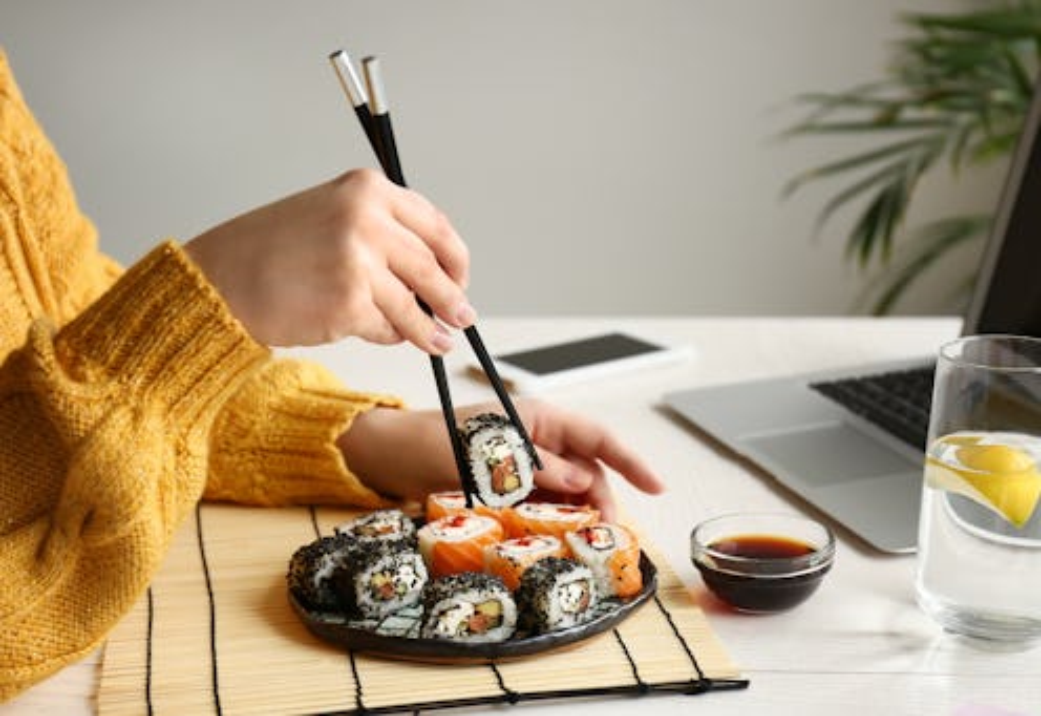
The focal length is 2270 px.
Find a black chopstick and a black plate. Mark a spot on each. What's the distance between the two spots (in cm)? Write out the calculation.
Black chopstick: pixel (397, 177), depth ≈ 102.8 cm
Black plate: pixel (462, 654), depth ≈ 100.0 cm
Difference in the image plane ≈ 21.4 cm
Depth difference = 102.8 - 100.0 = 2.8 cm
Total distance = √(difference in the image plane² + depth difference²) = √(21.4² + 2.8²) = 21.6 cm
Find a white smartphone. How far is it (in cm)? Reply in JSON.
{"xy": [580, 360], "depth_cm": 144.5}
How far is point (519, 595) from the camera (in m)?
1.023
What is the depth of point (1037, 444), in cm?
103.6
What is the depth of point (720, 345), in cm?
150.3
